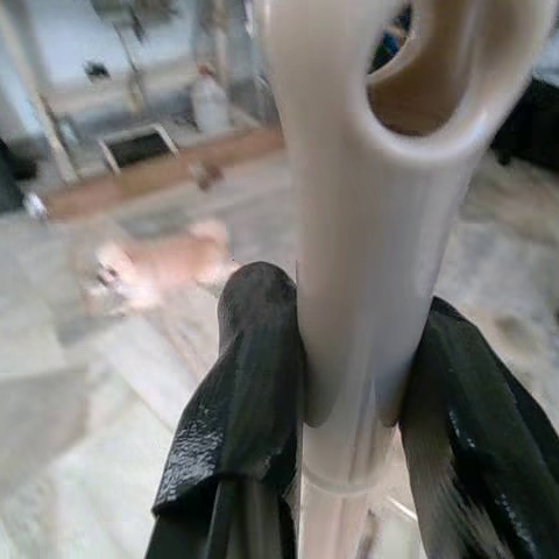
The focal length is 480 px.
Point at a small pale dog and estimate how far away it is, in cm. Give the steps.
Location: (136, 273)
Edges: (94, 282), (229, 253)
Size in the image = sqrt((229 - 94)^2 + (282 - 253)^2) = 138 px
Actual size ≈ 35.9 cm
Distance = focal length * actual size / size in the image = 480 * 35.9 / 138 = 124.9 cm
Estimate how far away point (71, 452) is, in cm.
89.7
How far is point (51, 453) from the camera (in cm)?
89.7
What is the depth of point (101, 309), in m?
1.174
